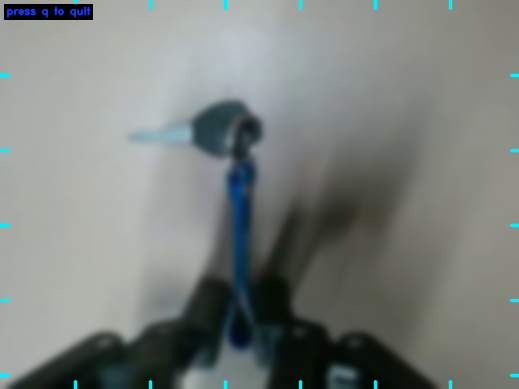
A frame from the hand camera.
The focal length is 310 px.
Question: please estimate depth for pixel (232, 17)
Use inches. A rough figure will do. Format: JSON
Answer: {"value_in": 6}

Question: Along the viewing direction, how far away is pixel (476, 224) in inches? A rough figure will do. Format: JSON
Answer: {"value_in": 6}

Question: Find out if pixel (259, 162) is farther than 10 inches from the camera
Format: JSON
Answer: {"value": false}

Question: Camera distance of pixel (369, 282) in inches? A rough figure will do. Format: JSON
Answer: {"value_in": 7}

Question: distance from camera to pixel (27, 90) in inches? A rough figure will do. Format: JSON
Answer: {"value_in": 6}

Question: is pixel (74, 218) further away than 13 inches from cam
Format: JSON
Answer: {"value": false}

